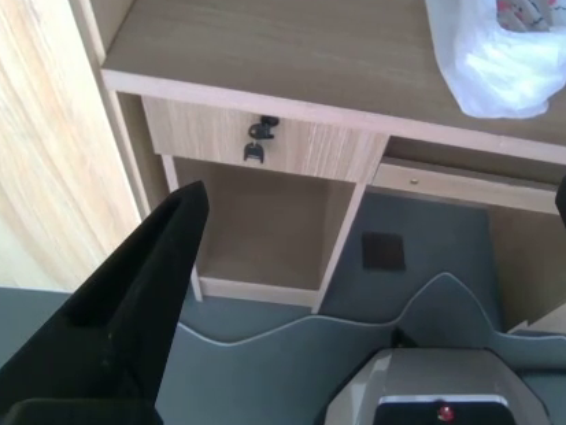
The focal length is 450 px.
Between the point at x=8, y=254 and the point at x=284, y=276, the lens is nearest to the point at x=8, y=254.
The depth of the point at x=466, y=7 is 17.3 inches.
Seen from the camera, the point at x=250, y=215 lies at a depth of 38.5 inches.
The camera is separated from the point at x=58, y=273 by 32.9 inches.
The distance between the camera and the point at x=535, y=244 comes out to 35.9 inches.
Measured point to point, the point at x=250, y=215 and the point at x=535, y=244 are 24.4 inches apart.
The estimated depth of the point at x=299, y=232 from the camera is 38.0 inches.
